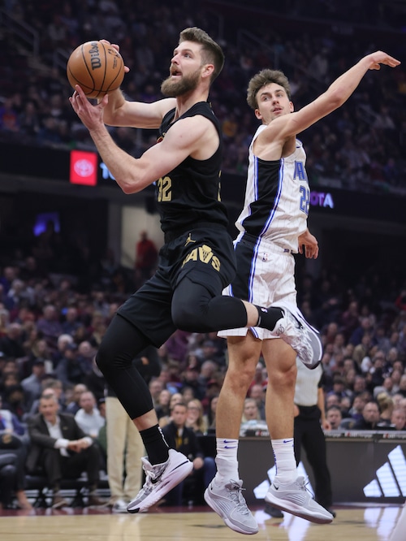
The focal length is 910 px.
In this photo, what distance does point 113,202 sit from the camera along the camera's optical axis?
22031 millimetres

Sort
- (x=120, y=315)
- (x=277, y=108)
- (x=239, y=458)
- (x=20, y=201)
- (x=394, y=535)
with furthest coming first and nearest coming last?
(x=20, y=201), (x=239, y=458), (x=277, y=108), (x=120, y=315), (x=394, y=535)

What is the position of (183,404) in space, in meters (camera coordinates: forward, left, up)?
(10.42, 0.23, -1.53)

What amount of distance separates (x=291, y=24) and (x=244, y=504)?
22.8 m

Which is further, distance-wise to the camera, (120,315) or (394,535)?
(120,315)

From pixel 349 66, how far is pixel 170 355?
13.3 metres

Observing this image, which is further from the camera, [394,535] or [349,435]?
[349,435]

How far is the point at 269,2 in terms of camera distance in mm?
26891

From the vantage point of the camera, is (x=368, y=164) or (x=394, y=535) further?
(x=368, y=164)

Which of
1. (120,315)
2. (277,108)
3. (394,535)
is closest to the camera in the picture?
(394,535)

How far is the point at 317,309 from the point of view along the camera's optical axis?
20.6 meters

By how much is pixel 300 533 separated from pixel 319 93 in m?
18.9

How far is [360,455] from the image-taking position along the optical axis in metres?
11.2

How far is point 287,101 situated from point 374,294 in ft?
56.6

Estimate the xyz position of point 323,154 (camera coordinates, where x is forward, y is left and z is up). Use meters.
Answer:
(22.50, -2.98, 2.86)

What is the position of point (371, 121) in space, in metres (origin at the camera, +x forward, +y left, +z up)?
(24.80, -4.58, 4.05)

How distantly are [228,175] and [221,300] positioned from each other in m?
14.3

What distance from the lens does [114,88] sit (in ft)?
17.2

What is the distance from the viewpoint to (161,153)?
16.4ft

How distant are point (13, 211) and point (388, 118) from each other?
10.5 m

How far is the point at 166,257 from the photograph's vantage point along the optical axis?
212 inches

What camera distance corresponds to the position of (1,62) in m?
19.5

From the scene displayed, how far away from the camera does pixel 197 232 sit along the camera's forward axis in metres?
5.29
